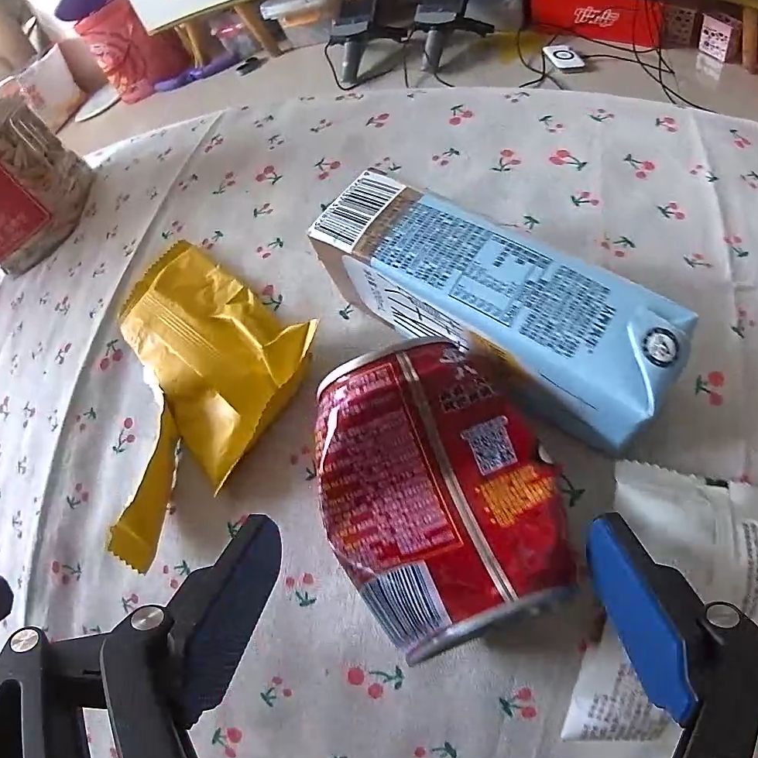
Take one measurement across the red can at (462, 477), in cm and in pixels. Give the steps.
Actual span: about 6.2 cm
Opposite edges: (326, 537), (538, 445)
Span in pixels = sqrt((538 - 326)^2 + (537 - 445)^2) = 231 px
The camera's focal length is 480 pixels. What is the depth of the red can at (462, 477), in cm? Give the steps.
Depth = focal length * actual span / span in pixels = 480 * 6.2 / 231 = 12.9 cm
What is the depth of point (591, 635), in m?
0.130
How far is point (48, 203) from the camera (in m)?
0.226
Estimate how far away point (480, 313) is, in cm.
12.4
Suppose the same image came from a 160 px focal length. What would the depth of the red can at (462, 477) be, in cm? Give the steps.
Depth = focal length * actual span / span in pixels = 160 * 6.2 / 231 = 4.3 cm
